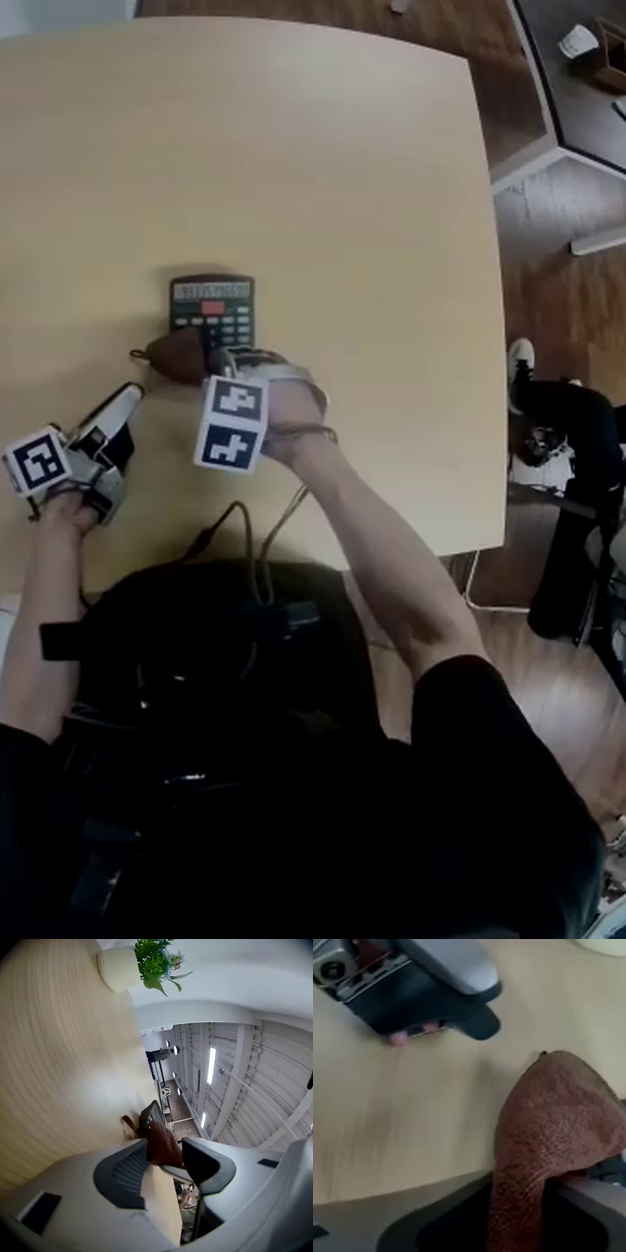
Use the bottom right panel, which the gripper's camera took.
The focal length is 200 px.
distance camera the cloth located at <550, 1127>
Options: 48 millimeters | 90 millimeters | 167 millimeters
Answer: 90 millimeters
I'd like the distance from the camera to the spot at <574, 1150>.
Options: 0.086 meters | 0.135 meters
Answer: 0.086 meters
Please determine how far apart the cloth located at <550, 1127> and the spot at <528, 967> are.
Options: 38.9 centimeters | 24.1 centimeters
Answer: 24.1 centimeters
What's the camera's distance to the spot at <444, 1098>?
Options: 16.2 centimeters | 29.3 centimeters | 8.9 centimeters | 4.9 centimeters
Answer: 16.2 centimeters
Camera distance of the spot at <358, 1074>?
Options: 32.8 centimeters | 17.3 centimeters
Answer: 17.3 centimeters
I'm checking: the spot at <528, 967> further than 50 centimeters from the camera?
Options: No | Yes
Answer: No
